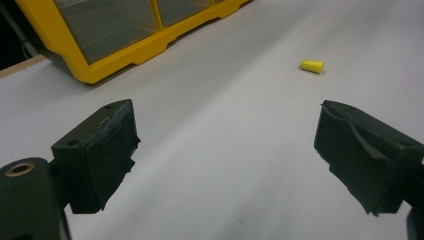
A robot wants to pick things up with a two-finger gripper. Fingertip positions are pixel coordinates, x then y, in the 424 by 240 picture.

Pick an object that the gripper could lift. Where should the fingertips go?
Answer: [[302, 80], [319, 59]]

